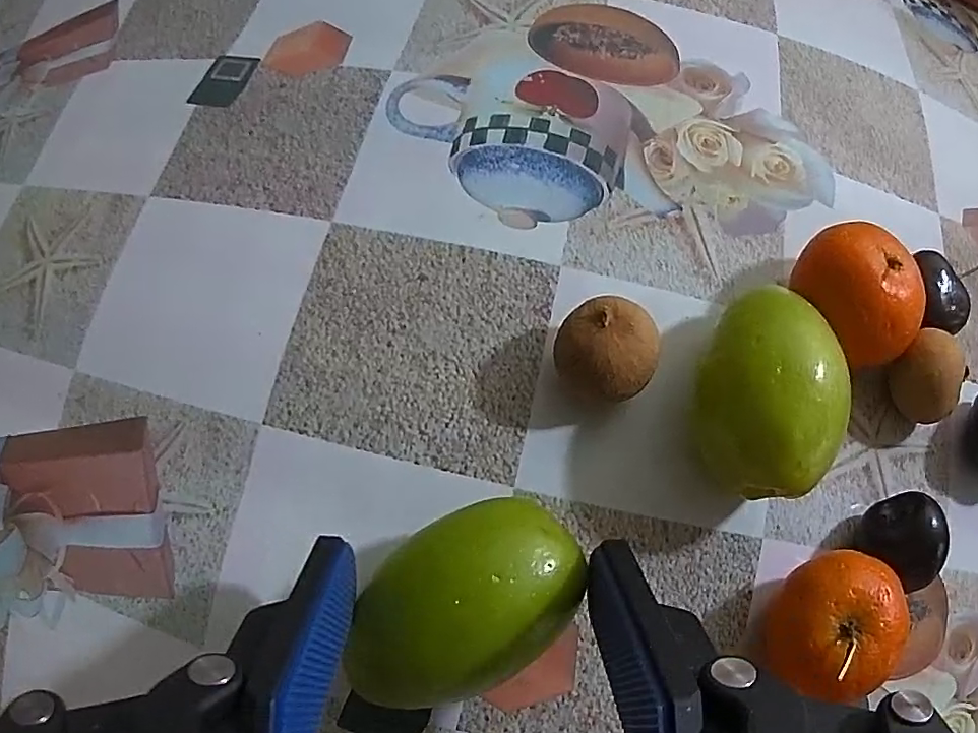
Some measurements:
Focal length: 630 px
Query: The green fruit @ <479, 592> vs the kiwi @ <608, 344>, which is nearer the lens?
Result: I'd say the green fruit.
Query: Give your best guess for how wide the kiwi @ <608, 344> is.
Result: My estimate is 2.4 cm.
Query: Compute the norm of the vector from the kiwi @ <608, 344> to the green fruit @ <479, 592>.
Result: The distance is about 6.3 cm.
